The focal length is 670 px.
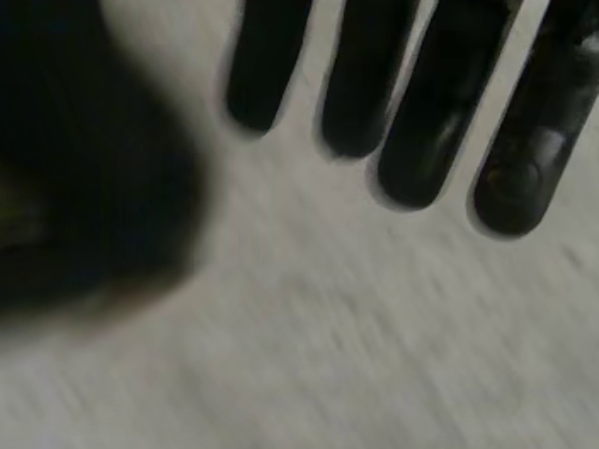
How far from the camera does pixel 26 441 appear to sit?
1.519ft

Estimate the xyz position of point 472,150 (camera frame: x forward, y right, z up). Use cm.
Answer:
(49.4, 12.7, 5.4)

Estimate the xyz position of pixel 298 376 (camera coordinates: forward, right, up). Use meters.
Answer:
(0.476, -0.001, -0.108)

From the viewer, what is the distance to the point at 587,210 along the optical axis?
0.495 metres

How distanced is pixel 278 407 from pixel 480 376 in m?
0.148

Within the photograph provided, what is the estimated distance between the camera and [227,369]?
47.4cm

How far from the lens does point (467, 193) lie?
491mm

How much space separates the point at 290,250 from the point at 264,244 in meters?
0.019

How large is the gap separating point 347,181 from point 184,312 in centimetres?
14.9

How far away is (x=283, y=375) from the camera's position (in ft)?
1.561

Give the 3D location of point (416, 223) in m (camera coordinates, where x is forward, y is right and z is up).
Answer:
(0.486, 0.084, 0.000)

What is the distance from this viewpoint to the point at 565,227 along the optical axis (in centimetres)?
49.3

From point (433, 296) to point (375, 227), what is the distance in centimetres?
6.5

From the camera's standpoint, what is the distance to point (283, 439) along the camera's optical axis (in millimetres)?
474

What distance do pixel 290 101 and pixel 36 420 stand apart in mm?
288

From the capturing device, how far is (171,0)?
1.584ft

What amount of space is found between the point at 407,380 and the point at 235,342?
0.126 meters

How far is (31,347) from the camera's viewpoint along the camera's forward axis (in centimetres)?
46.6
